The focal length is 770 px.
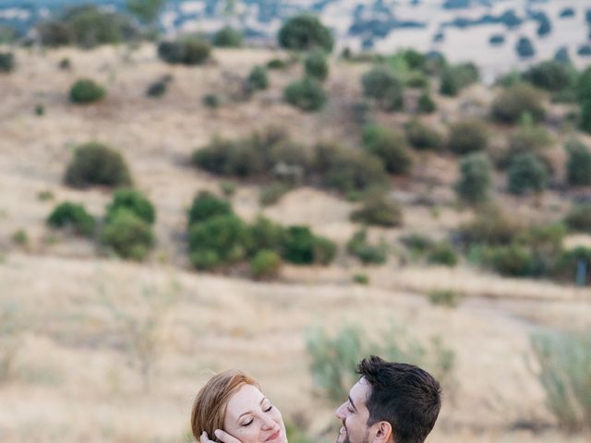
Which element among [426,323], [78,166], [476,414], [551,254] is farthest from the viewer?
[78,166]

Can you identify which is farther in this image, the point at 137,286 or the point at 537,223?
the point at 537,223

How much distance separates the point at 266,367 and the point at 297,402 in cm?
329

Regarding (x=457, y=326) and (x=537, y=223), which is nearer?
(x=457, y=326)

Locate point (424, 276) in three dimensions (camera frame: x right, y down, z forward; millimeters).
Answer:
(3772, 1609, 22594)

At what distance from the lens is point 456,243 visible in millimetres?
27984

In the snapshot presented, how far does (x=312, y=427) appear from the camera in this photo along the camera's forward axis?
33.4 ft

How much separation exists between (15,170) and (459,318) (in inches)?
849

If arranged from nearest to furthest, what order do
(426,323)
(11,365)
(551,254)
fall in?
1. (11,365)
2. (426,323)
3. (551,254)

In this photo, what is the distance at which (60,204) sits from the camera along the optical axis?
25422mm

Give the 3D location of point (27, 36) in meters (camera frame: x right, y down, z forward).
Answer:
(-19.92, -13.75, 57.31)

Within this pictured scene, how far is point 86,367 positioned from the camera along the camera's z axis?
13.5 meters

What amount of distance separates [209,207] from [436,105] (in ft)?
63.7

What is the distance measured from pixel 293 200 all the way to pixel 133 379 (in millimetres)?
18428

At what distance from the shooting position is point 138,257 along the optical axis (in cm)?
2333

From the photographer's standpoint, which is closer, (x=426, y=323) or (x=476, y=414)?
(x=476, y=414)

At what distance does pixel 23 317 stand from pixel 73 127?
80.6ft

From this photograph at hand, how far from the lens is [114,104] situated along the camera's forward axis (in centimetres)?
3922

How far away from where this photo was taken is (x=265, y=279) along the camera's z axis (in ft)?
75.2

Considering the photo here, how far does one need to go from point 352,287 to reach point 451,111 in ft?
75.2

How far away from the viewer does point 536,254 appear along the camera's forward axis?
2550 cm

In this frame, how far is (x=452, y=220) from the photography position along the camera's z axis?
98.6 feet

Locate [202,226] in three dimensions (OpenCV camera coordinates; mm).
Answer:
(-2930, 160, 24359)
